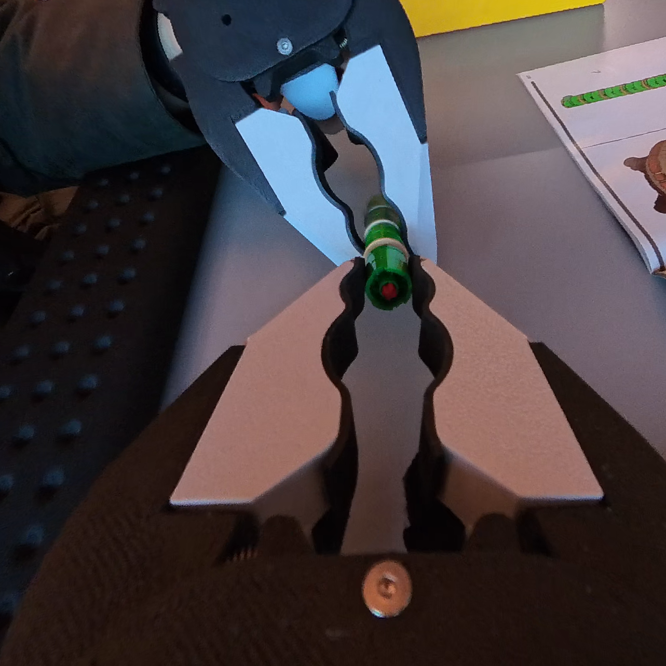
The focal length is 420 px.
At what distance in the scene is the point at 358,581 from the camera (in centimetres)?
5.4

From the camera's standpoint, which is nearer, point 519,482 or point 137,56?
point 519,482

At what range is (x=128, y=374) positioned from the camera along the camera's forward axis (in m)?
0.223

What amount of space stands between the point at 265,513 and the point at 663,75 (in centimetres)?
36.7

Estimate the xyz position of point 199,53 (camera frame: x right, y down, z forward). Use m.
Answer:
(-0.049, -0.107, 0.160)

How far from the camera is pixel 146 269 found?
9.93 inches

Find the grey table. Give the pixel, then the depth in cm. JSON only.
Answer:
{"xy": [518, 285], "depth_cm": 20.8}

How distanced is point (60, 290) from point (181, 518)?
9.35 inches

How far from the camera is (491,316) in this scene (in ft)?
0.323

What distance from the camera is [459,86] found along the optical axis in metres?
0.296

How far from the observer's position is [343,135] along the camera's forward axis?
0.300 metres

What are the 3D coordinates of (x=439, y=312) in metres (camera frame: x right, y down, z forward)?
(0.028, -0.006, 0.101)

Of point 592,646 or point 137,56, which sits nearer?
point 592,646

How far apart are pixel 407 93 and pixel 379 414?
0.140 meters

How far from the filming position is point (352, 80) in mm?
158

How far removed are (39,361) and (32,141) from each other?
17.5cm

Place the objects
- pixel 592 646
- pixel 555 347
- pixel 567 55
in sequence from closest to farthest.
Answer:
1. pixel 592 646
2. pixel 555 347
3. pixel 567 55

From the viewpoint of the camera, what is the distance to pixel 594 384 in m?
0.176
